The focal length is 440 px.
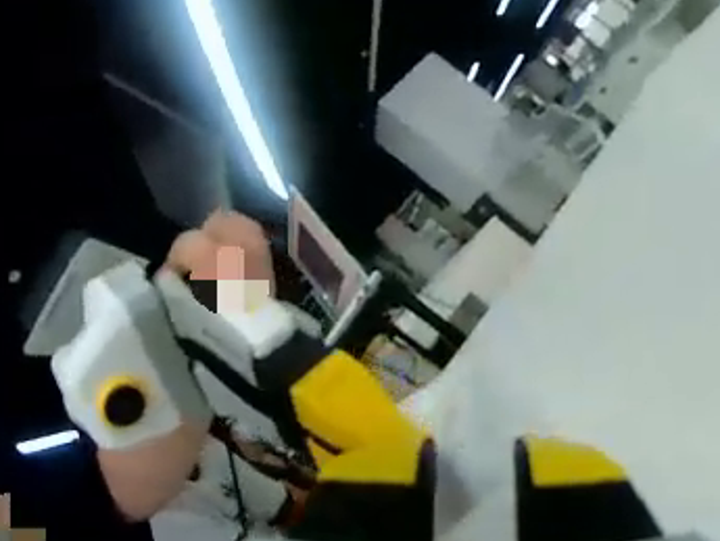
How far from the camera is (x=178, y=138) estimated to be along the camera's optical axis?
0.788 metres

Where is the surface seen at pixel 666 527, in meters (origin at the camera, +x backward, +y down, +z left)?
(-0.104, 0.093, -0.097)

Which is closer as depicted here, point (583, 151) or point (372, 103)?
point (583, 151)

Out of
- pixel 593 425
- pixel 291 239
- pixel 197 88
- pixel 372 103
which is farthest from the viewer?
pixel 372 103

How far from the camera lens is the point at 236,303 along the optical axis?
0.552ft

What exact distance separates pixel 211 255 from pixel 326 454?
0.095 meters

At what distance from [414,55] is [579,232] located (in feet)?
15.844

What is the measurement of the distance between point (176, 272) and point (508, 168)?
465.8cm

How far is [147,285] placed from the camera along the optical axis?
185 mm

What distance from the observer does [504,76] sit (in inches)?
207.23

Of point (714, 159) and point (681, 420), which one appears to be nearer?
point (681, 420)

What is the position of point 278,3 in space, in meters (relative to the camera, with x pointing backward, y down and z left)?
(-2.558, -1.767, 0.656)

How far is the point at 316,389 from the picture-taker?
147 mm

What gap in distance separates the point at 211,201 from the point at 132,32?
1651 millimetres

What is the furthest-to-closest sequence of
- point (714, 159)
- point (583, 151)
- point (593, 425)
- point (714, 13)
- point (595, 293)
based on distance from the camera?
point (583, 151)
point (714, 13)
point (595, 293)
point (714, 159)
point (593, 425)

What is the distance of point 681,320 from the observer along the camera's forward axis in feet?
0.586

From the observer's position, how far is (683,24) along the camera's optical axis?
69.70 inches

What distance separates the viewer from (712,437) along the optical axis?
0.111 m

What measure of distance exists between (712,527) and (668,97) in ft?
2.065

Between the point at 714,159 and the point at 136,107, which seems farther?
the point at 136,107

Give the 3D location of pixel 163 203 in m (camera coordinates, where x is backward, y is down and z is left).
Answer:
(-1.193, -0.183, 0.588)

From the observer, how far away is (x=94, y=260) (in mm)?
2485

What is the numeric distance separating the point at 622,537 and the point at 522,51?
598.6cm
